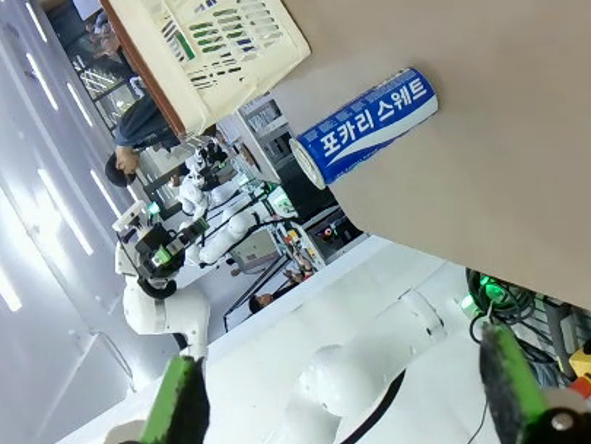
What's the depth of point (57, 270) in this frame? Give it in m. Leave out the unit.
4.567
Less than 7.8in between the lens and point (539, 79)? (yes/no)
No
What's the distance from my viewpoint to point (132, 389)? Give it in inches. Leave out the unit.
176.1
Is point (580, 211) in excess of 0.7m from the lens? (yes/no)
No
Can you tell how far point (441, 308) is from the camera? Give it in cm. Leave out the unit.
91.5
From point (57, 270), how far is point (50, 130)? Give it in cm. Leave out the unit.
238.7
